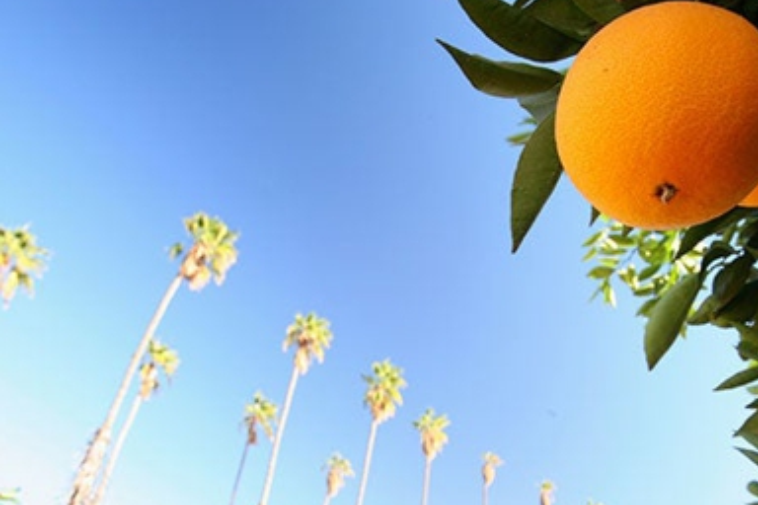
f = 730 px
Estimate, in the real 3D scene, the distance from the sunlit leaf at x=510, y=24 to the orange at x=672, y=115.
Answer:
Straight line: 2.7 inches.
